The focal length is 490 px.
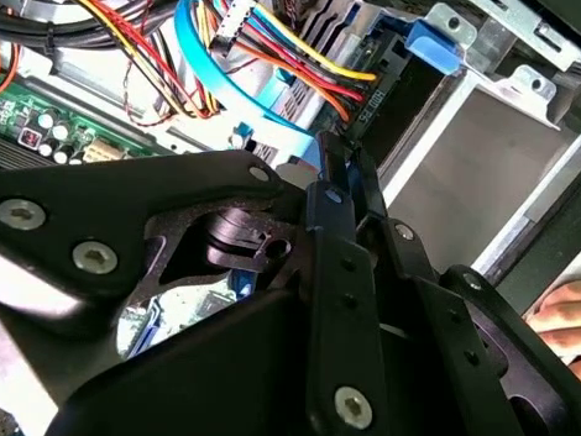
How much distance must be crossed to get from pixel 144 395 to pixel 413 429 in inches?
1.61

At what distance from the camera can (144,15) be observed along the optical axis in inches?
8.73

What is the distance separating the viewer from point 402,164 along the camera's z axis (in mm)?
171

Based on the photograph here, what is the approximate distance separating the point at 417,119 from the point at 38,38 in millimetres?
181

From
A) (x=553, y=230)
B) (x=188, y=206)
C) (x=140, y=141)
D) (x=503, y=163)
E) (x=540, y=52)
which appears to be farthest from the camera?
(x=140, y=141)

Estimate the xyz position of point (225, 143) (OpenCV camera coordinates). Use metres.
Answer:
(-0.041, -0.048, 0.313)

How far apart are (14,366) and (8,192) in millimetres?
26

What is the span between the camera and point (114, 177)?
0.089 meters

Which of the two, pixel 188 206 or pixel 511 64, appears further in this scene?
pixel 511 64

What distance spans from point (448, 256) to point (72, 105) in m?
0.231

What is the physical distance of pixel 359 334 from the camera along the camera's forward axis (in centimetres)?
7.8

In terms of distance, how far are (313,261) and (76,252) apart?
0.135ft

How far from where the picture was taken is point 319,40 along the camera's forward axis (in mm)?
204

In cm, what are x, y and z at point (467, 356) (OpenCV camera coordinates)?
(3.1, 2.4, 8.6)

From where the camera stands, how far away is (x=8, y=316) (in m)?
0.070

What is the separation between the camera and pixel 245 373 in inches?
2.85

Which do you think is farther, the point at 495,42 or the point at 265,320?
the point at 495,42

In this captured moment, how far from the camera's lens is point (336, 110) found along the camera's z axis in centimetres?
15.7

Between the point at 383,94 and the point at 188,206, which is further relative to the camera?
the point at 383,94

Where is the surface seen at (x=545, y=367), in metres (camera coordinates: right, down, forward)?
(0.053, 0.031, 0.100)

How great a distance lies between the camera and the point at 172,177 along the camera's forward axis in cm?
9.6

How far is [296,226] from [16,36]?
186 millimetres

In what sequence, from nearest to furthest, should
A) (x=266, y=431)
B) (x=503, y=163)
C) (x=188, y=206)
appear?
(x=266, y=431) → (x=188, y=206) → (x=503, y=163)
